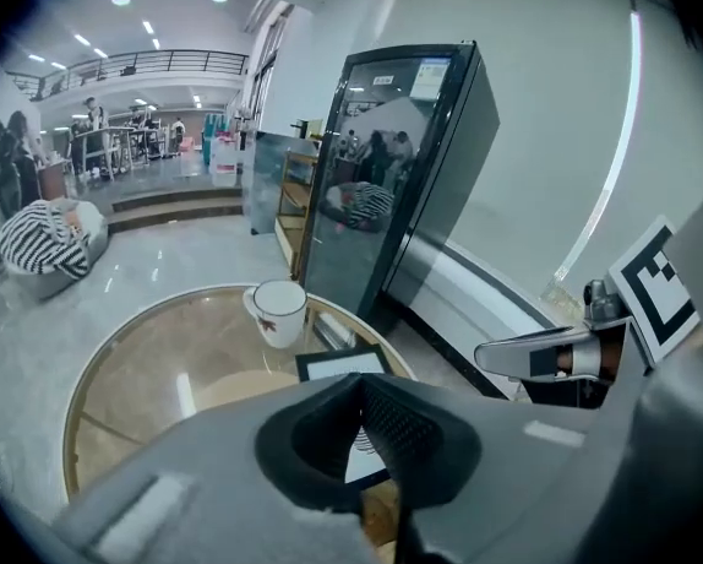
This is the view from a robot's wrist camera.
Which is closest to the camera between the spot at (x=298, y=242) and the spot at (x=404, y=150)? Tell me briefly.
Closer: the spot at (x=404, y=150)
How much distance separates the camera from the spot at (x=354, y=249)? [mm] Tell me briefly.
522 mm.
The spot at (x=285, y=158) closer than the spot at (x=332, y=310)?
Nope.
